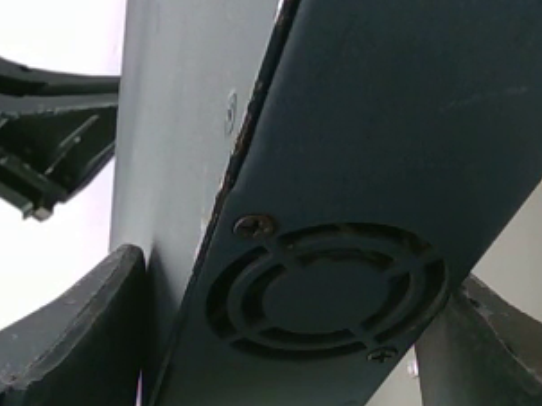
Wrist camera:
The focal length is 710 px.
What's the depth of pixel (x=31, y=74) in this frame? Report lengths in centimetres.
43 cm
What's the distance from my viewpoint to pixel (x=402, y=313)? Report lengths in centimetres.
12 cm
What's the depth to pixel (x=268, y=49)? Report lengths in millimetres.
75 mm
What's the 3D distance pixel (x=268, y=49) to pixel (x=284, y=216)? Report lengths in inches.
1 in
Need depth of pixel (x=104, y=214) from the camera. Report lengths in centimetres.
98 cm
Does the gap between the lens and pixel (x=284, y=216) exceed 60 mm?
Yes
